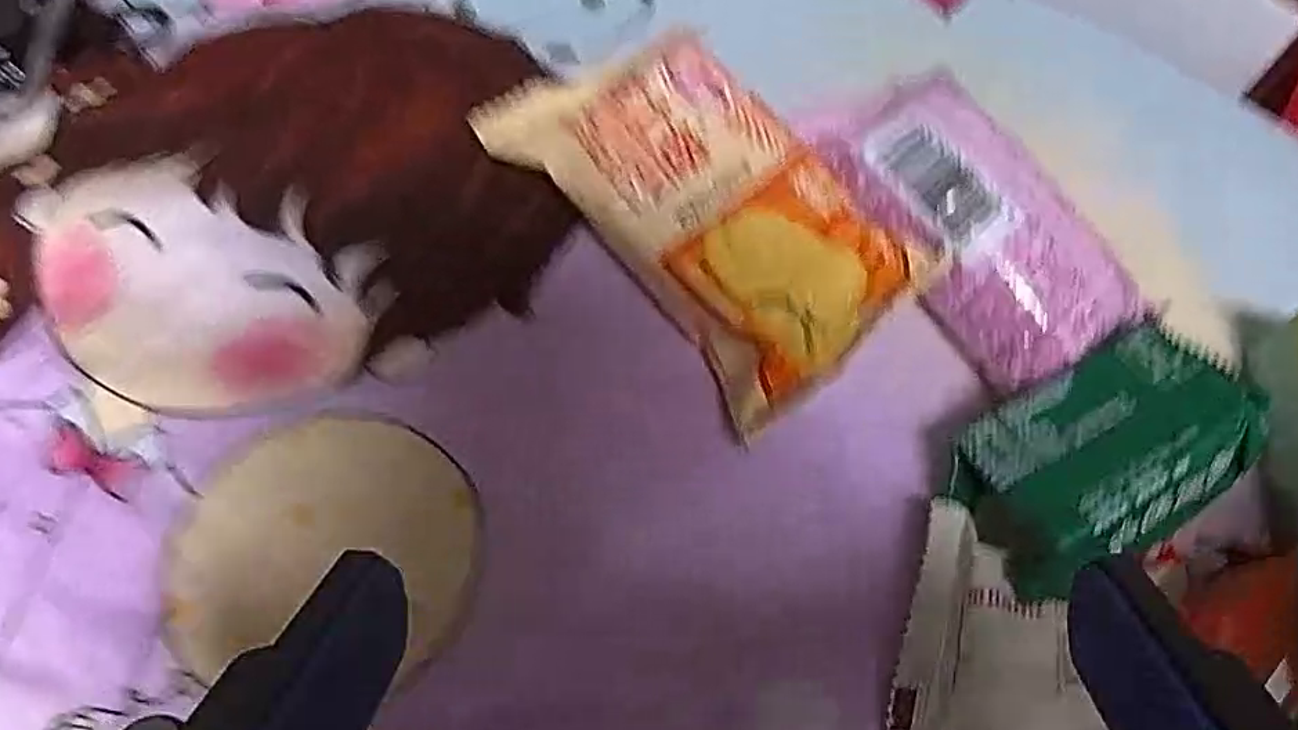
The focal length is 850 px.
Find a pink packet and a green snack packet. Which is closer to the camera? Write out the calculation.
Pink packet: pixel (1030, 289), depth ≈ 19.8 cm
Green snack packet: pixel (1116, 451), depth ≈ 17.0 cm
Comparison: 17.0 < 19.8
Answer: green snack packet
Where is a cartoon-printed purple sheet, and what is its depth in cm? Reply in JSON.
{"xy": [17, 420], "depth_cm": 13.9}
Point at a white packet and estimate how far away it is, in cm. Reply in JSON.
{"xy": [984, 689], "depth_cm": 15.8}
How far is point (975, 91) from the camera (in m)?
0.272
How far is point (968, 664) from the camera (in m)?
0.161
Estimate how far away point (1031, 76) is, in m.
0.289
